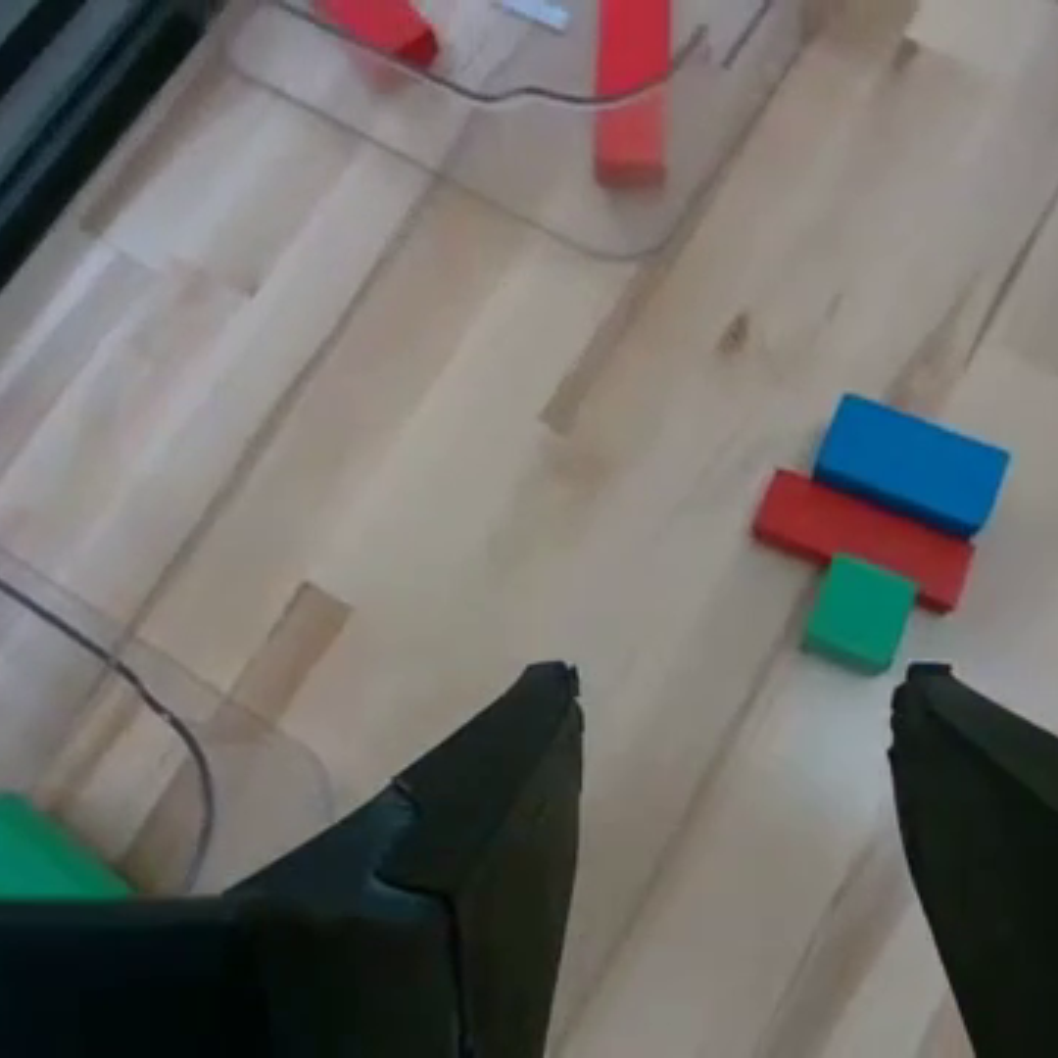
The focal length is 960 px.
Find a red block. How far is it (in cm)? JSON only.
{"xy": [815, 524], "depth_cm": 32.9}
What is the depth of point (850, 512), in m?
0.328
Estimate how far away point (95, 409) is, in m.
0.374
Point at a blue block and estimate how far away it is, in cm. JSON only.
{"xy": [909, 465], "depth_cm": 31.9}
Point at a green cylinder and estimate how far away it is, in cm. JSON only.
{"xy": [7, 853], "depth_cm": 29.9}
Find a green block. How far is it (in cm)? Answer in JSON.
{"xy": [862, 606], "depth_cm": 30.8}
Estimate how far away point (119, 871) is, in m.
0.329
